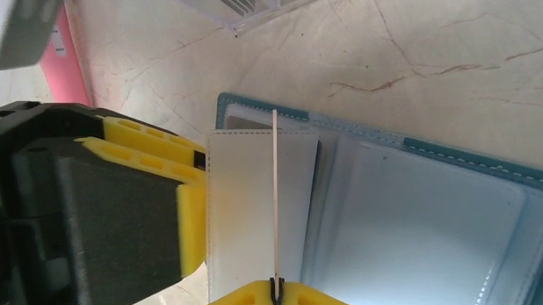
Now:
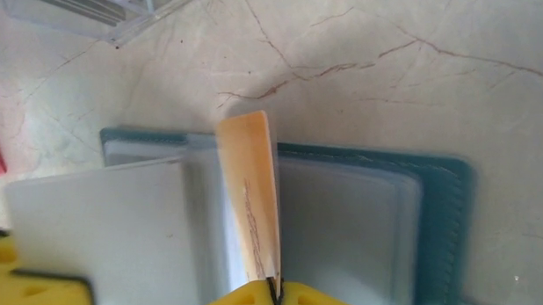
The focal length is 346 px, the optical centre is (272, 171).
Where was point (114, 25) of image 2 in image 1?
[242, 15]
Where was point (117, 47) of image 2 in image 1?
[235, 36]
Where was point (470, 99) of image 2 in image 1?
out of view
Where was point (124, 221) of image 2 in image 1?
[241, 184]
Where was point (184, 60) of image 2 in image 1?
[301, 51]
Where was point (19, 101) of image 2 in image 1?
[128, 79]
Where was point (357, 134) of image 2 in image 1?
[470, 130]
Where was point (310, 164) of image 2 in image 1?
[416, 155]
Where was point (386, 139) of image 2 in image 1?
[500, 137]
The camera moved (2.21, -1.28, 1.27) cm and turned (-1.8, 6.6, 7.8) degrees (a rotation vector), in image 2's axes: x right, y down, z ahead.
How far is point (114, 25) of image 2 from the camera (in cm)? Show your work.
In image 1: (242, 15)
Lens distortion: small
With the camera's turn undone = (242, 15) rotated by (1.8, -6.6, -7.8) degrees = (178, 7)
Shift in x = 178 - 114 = 64 px
Pixels from centre = 178 - 272 = -94 px
Depth = (focal length * move right - pixels from centre * move ahead) / shift = (346 * 2.21 - (-94) * 1.27) / 64 = (764.66 - (-119.38)) / 64 = 884.04 / 64 = 13.8 cm
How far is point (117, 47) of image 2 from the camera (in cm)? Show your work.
In image 1: (235, 36)
Lens distortion: small
With the camera's turn undone = (235, 36) rotated by (1.8, -6.6, -7.8) degrees = (174, 29)
Shift in x = 174 - 117 = 57 px
Pixels from centre = 174 - 272 = -98 px
Depth = (focal length * move right - pixels from centre * move ahead) / shift = (346 * 2.21 - (-98) * 1.27) / 57 = (764.66 - (-124.46)) / 57 = 889.12 / 57 = 15.6 cm
